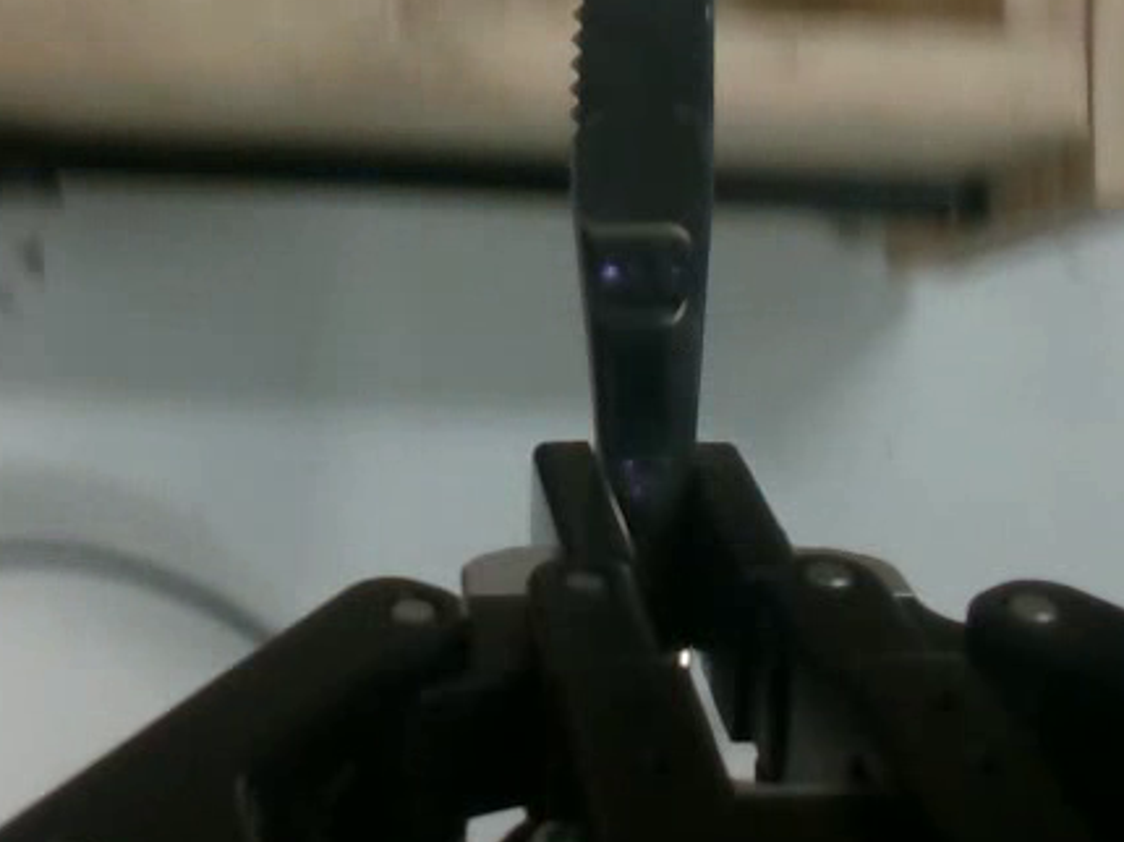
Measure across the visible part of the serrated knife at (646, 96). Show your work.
Real size ~ 1.4 cm
Edges: (576, 96), (712, 96)
Size in pixels = 712 - 576 = 136 px
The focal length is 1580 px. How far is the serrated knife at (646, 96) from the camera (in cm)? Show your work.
Distance from the camera = focal length * real size / size in pixels = 1580 * 1.4 / 136 = 16.3 cm
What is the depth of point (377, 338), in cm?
36.2
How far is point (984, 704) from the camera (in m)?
0.110
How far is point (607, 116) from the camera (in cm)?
16.7
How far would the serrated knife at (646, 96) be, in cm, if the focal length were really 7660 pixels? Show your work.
Distance from the camera = focal length * real size / size in pixels = 7660 * 1.4 / 136 = 78.9 cm
